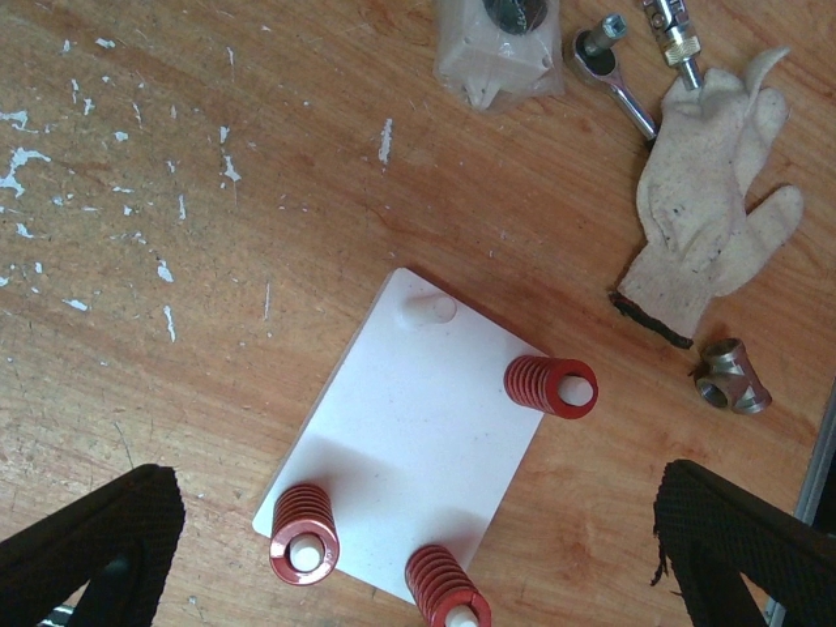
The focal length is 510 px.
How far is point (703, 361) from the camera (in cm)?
34.9
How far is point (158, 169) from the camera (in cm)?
26.8
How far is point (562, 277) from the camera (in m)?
0.324
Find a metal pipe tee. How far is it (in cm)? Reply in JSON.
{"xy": [729, 379], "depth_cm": 32.9}
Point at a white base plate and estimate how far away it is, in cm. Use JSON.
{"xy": [418, 418], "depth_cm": 28.3}
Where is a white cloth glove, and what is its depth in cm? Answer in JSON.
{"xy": [712, 209], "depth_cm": 32.9}
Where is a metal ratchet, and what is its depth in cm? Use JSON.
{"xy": [614, 65], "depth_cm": 32.5}
